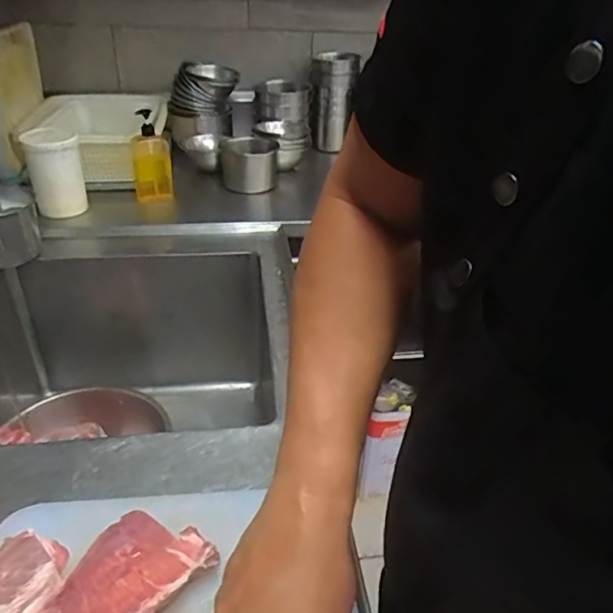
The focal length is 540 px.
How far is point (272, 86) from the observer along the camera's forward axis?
1598mm

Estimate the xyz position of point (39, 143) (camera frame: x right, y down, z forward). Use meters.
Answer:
(-0.551, -0.335, 1.117)

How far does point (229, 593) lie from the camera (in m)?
0.34

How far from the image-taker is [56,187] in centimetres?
114.9

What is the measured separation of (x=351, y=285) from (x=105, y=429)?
2.737 feet

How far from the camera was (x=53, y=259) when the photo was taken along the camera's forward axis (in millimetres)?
1081

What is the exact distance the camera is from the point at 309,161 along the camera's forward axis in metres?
1.59

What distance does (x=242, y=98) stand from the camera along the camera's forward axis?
1640mm

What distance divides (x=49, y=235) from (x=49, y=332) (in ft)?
0.68

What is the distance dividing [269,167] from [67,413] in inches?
30.22

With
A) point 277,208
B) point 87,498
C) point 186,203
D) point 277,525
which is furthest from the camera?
point 186,203

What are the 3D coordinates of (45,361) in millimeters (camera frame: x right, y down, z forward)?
(-594, 125, 1235)

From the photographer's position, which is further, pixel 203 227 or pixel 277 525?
pixel 203 227

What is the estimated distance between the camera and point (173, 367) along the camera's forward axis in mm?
1290

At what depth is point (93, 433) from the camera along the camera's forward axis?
1.02 m

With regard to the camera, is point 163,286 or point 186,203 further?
point 186,203

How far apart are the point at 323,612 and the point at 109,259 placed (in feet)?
3.00

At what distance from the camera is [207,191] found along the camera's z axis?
1686 millimetres

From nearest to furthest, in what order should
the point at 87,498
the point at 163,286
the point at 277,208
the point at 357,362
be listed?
the point at 357,362 < the point at 87,498 < the point at 163,286 < the point at 277,208

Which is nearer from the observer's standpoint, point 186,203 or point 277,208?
point 277,208

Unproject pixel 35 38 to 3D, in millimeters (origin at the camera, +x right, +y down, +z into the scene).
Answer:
(-680, -672, 1359)

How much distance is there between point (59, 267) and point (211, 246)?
0.30 metres

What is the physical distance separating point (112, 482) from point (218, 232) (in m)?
0.65
